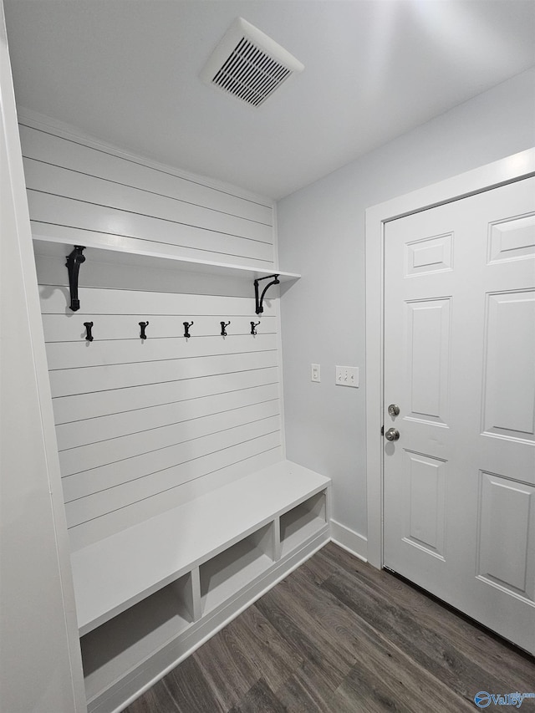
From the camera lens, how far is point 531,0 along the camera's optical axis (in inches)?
36.0

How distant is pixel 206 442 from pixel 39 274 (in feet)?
4.12

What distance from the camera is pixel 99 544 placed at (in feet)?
5.01

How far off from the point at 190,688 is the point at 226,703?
0.17 meters

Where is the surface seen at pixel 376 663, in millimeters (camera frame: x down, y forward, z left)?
(1327, 1312, -472)

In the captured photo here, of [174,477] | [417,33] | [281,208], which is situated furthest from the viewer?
[281,208]

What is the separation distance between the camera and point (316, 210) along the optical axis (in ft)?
6.51

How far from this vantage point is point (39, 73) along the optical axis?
111cm

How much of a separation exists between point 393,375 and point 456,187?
939 mm

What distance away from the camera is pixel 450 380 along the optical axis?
1482mm

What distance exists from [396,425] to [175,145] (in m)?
1.90

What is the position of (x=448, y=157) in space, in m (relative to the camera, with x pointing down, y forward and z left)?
(-0.92, 1.40, -0.84)

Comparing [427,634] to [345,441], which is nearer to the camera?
[427,634]

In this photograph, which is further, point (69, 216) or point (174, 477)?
point (174, 477)

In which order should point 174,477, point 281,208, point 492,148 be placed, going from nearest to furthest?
point 492,148
point 174,477
point 281,208

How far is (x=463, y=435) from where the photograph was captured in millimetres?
1463

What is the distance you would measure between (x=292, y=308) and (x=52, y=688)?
2008 mm

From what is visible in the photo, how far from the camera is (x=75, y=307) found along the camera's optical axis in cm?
143

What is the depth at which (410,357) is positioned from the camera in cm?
161

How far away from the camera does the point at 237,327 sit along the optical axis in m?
2.08

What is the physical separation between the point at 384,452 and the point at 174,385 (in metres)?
1.29

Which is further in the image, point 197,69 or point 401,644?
point 401,644

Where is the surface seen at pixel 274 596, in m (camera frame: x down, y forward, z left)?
(1.32, 1.67, -0.04)
